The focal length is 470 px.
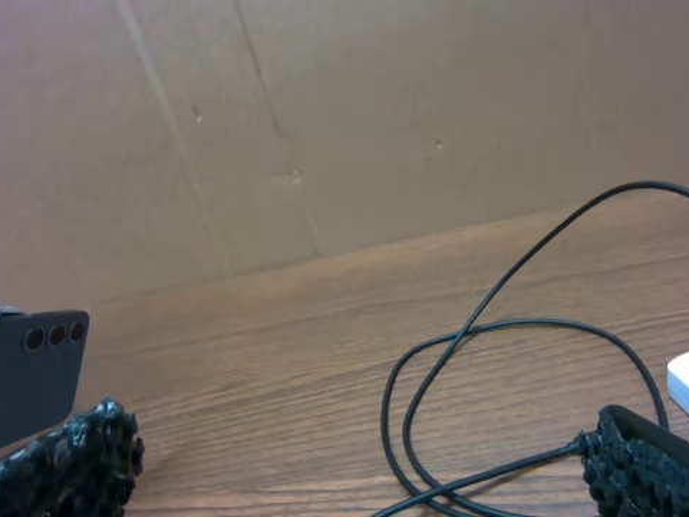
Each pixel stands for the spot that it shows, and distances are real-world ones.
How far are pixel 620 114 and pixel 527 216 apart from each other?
0.158m

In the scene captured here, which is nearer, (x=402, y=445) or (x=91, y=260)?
(x=402, y=445)

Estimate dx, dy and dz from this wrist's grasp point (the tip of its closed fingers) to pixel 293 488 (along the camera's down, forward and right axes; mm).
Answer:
(122, 224, -39)

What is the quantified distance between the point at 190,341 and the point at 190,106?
0.297 metres

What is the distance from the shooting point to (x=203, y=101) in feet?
1.975

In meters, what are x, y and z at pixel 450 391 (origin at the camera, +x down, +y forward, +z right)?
(0.102, 0.355, 0.082)

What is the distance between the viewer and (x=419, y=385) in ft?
1.216

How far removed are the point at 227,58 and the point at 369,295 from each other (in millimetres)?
337

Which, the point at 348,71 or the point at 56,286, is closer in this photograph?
the point at 348,71

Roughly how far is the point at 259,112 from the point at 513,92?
0.313 meters

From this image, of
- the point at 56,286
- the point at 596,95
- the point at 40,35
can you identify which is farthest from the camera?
the point at 56,286

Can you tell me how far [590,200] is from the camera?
571mm

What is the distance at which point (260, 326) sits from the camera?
1.754 feet

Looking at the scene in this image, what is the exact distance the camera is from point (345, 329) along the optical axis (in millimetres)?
478

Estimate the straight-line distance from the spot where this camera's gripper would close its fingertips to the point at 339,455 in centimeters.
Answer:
26.0

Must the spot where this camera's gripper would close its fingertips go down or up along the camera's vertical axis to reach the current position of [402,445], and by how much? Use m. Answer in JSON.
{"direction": "down", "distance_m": 0.096}

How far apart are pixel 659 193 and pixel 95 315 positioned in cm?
79.2

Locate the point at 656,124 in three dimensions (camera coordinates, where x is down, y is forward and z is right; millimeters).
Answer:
(-158, 523, 368)

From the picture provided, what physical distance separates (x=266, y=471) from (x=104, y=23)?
0.557 m

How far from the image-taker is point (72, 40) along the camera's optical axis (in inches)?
23.48

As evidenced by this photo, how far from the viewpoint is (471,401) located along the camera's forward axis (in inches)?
13.35

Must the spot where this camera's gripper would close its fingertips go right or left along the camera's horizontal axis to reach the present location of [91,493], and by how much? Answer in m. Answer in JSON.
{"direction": "left", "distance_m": 0.048}

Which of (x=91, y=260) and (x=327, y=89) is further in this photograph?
(x=91, y=260)

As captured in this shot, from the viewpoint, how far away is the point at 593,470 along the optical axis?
93mm

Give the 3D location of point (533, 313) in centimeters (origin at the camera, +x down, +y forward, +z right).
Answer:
(5.0, 40.8, 16.9)

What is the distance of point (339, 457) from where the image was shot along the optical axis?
330 millimetres

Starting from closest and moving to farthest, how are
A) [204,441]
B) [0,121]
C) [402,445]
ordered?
1. [402,445]
2. [204,441]
3. [0,121]
